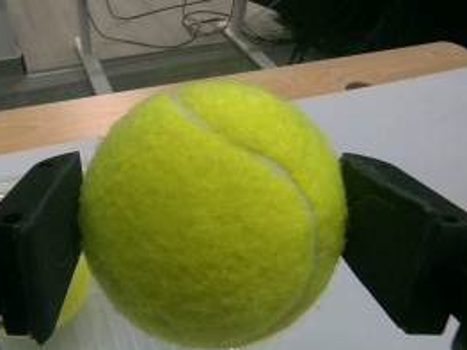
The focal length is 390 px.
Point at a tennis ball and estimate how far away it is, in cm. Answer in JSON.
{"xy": [213, 203], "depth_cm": 8.1}
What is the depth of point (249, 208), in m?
0.081
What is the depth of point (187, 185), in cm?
8.1
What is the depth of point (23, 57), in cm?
161.4
